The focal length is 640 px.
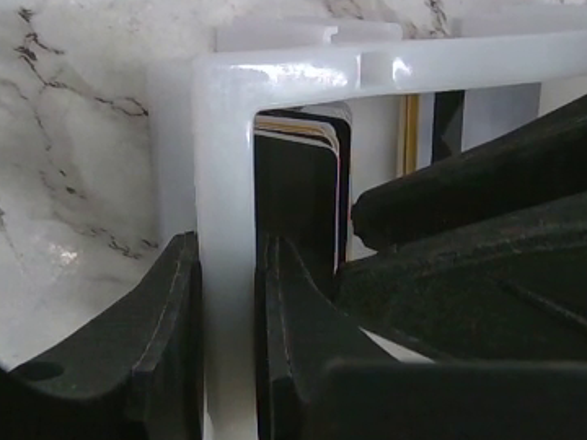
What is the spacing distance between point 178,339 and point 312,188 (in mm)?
71

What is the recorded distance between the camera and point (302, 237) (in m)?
0.16

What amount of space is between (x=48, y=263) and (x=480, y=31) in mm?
165

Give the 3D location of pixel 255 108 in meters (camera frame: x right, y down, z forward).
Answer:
(-0.007, -0.020, 0.112)

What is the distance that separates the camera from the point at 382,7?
208 millimetres

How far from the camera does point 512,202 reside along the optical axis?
154 millimetres

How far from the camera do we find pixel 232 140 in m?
0.11

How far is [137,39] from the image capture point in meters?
0.17

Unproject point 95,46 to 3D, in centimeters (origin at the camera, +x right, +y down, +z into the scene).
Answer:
(-5.4, -4.7, 16.9)

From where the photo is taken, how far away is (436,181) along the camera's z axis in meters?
0.15

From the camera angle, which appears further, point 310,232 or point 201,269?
point 310,232

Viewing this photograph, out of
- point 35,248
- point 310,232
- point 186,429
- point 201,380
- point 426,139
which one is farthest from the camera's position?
point 426,139

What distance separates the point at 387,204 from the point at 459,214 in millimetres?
17

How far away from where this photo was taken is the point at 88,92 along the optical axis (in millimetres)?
172

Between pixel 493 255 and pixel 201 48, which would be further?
pixel 201 48

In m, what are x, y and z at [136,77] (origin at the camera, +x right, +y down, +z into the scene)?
(-0.045, -0.040, 0.177)

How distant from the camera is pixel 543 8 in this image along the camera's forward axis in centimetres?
23.6

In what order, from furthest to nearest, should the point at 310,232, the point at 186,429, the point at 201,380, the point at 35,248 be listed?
the point at 35,248 > the point at 310,232 > the point at 201,380 > the point at 186,429

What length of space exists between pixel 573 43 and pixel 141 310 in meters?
0.11

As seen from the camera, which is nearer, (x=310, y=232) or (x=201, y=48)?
(x=310, y=232)

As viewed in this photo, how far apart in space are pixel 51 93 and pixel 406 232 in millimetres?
101

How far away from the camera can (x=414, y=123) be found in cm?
20.4
